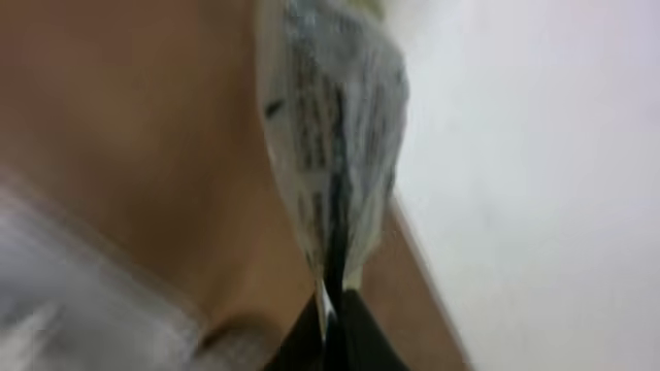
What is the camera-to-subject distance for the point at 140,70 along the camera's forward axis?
283 mm

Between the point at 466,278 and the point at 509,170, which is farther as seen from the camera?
the point at 466,278

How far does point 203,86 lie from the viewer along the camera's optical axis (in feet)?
1.032

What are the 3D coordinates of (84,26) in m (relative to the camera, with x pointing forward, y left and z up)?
(0.257, 0.193, 0.124)

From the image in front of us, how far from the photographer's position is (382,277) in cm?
49.2

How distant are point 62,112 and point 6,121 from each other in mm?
32

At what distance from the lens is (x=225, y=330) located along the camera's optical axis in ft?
1.168

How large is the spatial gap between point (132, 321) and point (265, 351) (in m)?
0.153

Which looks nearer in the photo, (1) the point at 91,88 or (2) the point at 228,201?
(1) the point at 91,88

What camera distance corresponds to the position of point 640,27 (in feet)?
0.757

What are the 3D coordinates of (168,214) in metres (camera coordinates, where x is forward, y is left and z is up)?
(0.309, 0.153, -0.026)

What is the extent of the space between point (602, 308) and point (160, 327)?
0.450 m

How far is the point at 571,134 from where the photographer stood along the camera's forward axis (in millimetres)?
266

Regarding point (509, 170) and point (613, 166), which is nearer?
point (613, 166)

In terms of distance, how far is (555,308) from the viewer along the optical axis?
39.3cm

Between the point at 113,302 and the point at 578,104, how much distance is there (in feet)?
1.365

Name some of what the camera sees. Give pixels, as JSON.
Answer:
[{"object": "yellow-green printed snack wrapper", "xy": [335, 155]}]

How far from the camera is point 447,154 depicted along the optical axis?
1.198 feet
